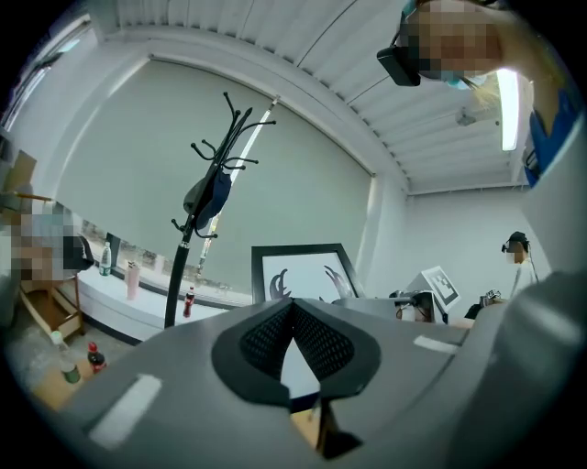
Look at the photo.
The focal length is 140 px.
Input: How distant is the spot at pixel (266, 176) from the spot at pixel (367, 169)?
a: 399 cm b: 191 cm
Output: b
Input: Check whether the spot at pixel (260, 138) lies at a greater depth than the spot at pixel (367, 169).
a: Yes b: No
Output: b
Input: How far away does the spot at pixel (172, 160) sit from the point where this was shot?
a: 152 cm b: 287 cm c: 544 cm d: 80 cm
Output: d
Input: Quick one: how much further out is the spot at pixel (326, 230) than the spot at pixel (266, 176)?
a: 59 cm b: 21 cm c: 13 cm d: 35 cm
Output: d
